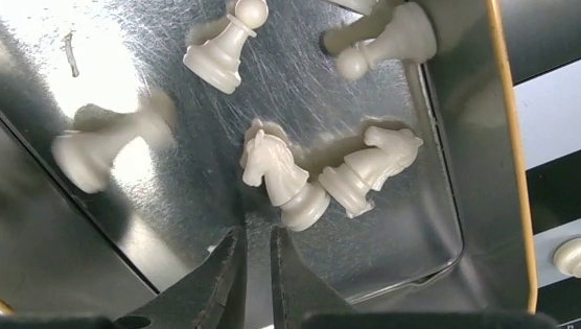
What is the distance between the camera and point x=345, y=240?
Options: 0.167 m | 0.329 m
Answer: 0.167 m
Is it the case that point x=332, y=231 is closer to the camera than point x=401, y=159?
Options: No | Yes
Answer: No
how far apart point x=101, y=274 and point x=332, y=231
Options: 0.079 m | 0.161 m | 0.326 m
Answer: 0.079 m
